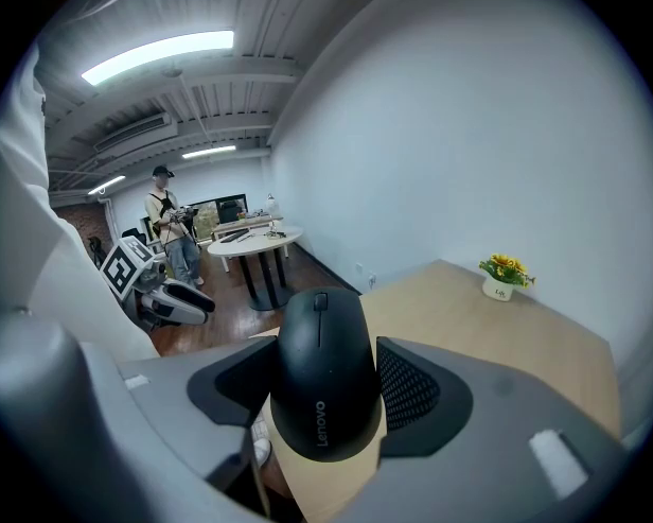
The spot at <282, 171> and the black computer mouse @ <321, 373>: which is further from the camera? The spot at <282, 171>.
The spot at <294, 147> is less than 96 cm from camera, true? No.
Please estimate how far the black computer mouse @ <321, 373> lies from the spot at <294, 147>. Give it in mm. 3102 mm.
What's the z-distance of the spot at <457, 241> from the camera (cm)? 70.4 cm.
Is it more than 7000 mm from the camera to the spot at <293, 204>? No.
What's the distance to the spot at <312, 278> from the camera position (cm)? 231.7 cm.
